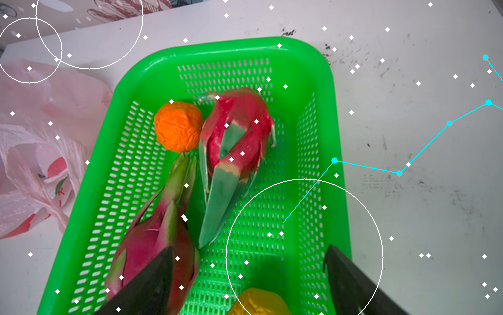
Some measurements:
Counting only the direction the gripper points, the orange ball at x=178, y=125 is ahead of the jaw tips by 0.165 meters.
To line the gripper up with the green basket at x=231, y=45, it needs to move 0.022 meters left.
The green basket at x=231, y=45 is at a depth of 0.225 meters.
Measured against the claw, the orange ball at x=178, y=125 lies left.
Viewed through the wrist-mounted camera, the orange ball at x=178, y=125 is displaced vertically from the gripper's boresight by 0.014 meters up.
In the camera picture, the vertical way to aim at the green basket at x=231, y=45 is up.
